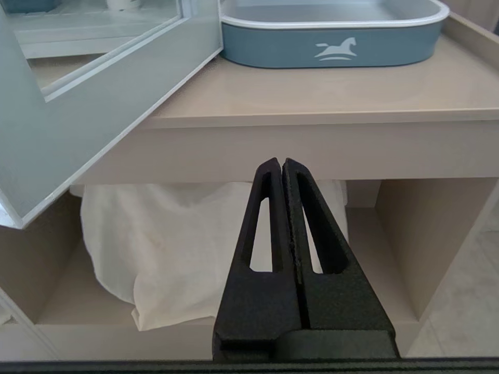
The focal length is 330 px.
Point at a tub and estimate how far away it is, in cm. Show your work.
Location: (284, 34)
Edge pixels: (223, 34), (440, 34)
Span in pixels = 440 − 223 = 217 px
True span ≈ 30.1 cm
Distance from the camera = focal length × true span / span in pixels = 330 × 30.1 / 217 = 45.8 cm
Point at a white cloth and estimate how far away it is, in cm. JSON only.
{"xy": [161, 227], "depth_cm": 63.9}
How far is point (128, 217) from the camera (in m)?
0.629
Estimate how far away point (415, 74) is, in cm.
44.0
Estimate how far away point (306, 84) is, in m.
0.426
